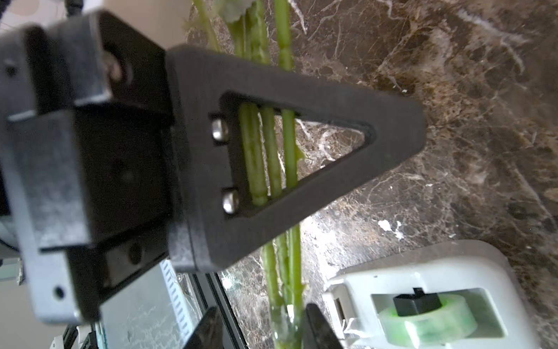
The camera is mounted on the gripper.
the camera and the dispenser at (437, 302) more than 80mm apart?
yes

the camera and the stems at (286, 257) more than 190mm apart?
no

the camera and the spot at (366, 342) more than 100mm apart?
yes

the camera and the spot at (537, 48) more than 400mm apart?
no

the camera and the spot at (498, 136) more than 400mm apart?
no

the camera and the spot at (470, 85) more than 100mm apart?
yes

